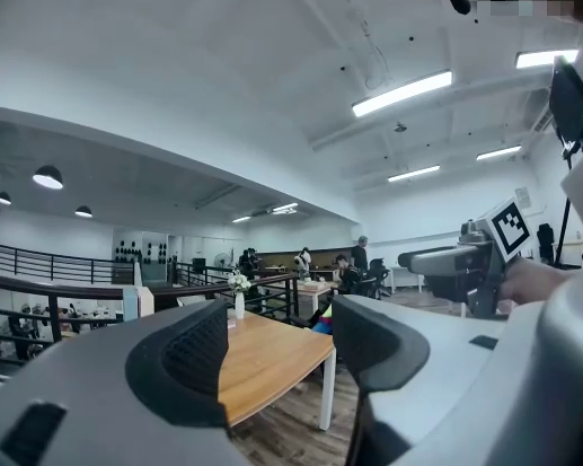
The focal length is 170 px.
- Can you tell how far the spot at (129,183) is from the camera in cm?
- 353 cm
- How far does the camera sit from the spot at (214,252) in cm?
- 595 cm
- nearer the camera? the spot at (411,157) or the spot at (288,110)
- the spot at (288,110)
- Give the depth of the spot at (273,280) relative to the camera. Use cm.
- 209 cm
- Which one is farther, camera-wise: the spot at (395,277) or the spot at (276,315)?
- the spot at (395,277)
